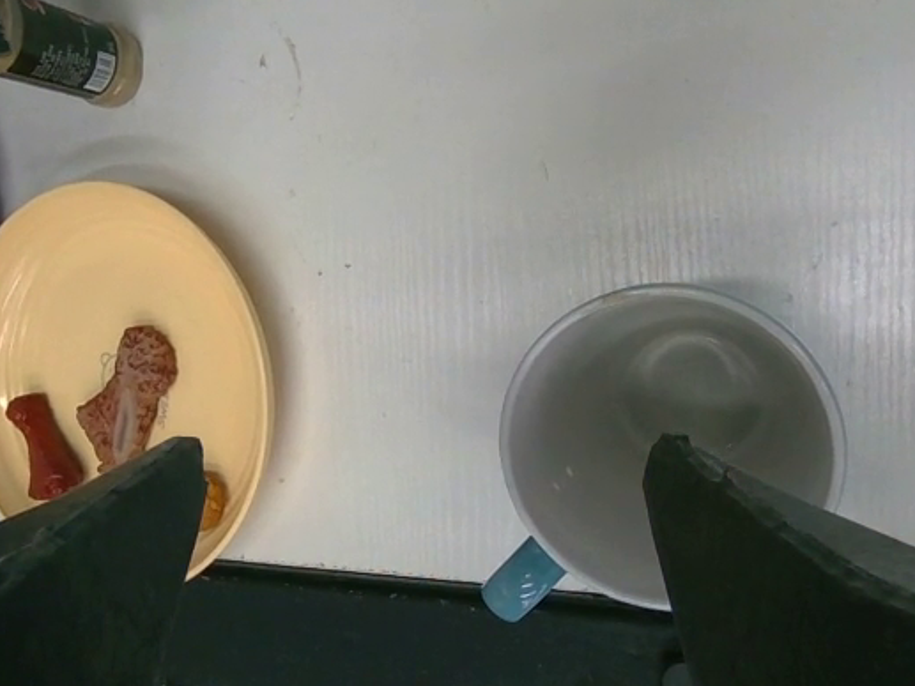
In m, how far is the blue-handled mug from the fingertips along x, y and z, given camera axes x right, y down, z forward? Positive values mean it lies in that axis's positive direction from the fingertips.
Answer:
[0.087, -0.018, 0.129]
